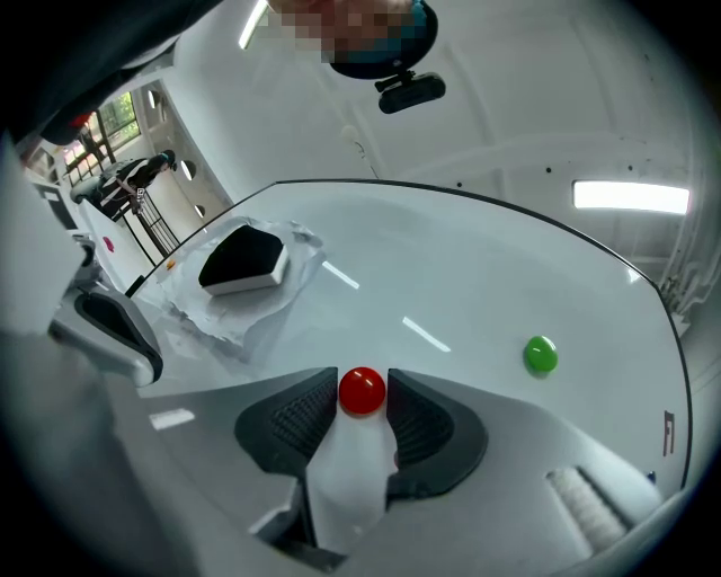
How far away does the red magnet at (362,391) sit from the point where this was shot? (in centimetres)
10.4
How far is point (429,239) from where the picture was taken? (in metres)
0.199
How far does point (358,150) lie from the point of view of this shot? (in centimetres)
153.7
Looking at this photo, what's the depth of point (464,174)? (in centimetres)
168.0
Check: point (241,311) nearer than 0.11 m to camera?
No.
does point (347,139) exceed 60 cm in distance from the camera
Yes.
